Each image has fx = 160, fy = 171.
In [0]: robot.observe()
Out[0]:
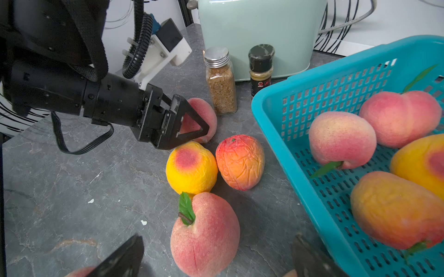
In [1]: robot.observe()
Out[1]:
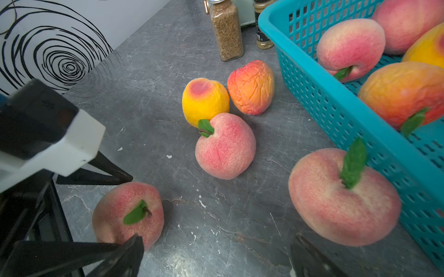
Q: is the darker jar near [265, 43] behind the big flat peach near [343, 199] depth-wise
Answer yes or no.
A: yes
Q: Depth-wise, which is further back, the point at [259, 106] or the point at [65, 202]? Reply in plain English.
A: Of the point at [259, 106] and the point at [65, 202], the more distant from the viewpoint is the point at [65, 202].
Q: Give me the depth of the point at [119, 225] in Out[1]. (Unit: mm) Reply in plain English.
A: The point at [119, 225] in Out[1] has a depth from the camera of 163 millimetres.
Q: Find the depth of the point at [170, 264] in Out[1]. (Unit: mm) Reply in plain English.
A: In camera coordinates, the point at [170, 264] in Out[1] has a depth of 195 millimetres.
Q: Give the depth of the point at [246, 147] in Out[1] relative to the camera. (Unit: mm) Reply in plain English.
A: The point at [246, 147] in Out[1] has a depth from the camera of 179 millimetres.
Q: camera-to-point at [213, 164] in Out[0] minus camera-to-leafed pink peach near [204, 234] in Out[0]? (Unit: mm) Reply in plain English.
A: Relative to the leafed pink peach near [204, 234] in Out[0], the point at [213, 164] in Out[0] is further back by 63 millimetres.
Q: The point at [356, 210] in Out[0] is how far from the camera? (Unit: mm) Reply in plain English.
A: The distance from the camera to the point at [356, 210] in Out[0] comes out to 170 millimetres.
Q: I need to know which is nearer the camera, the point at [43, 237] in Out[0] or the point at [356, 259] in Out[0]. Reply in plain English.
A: From the camera's viewpoint, the closer of the point at [43, 237] in Out[0] and the point at [356, 259] in Out[0] is the point at [356, 259] in Out[0].
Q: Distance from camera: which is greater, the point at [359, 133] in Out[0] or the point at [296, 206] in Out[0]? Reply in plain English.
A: Between the point at [296, 206] in Out[0] and the point at [359, 133] in Out[0], the one that lies farther from the camera is the point at [296, 206] in Out[0].
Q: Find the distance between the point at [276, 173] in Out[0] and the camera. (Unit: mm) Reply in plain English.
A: Along the camera's viewing axis, the point at [276, 173] in Out[0] is 244 millimetres out.
